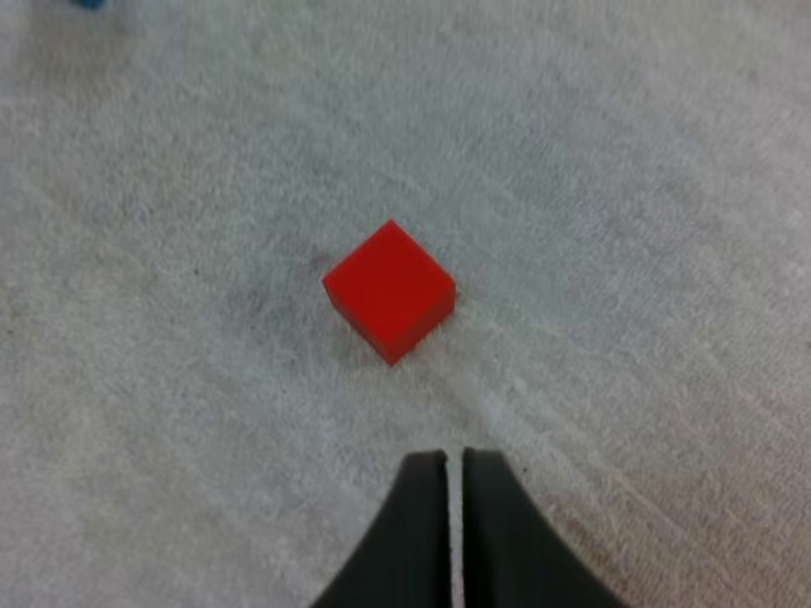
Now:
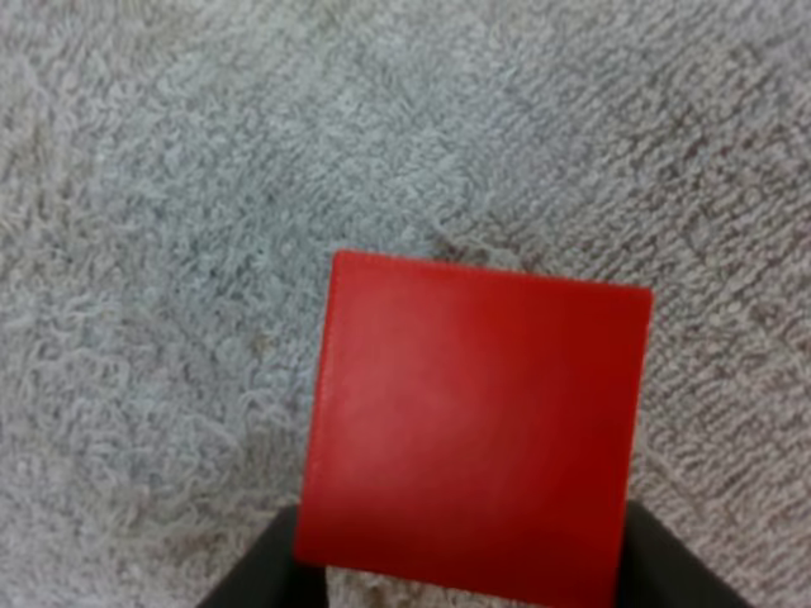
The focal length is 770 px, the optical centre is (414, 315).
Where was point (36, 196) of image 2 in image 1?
[216, 181]
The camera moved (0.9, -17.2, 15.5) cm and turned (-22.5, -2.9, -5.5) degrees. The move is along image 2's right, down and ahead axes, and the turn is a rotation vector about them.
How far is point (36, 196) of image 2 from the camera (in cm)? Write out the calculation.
In image 1: (216, 181)
Lens distortion: small
Corrected for the turn = (216, 181) rotated by (22.5, 2.9, 5.5) degrees = (260, -190)
Parallax in y = -190 − 196 = -386 px
Pixels from centre = -190 − 315 = -505 px
Depth = (focal length × move down − pixels from centre × move ahead) / parallax = (770 × (-17.2) − (-505) × 15.5) / (-386) = (-13244 − (-7827.5)) / (-386) = -5416.5 / (-386) = 14.0 cm
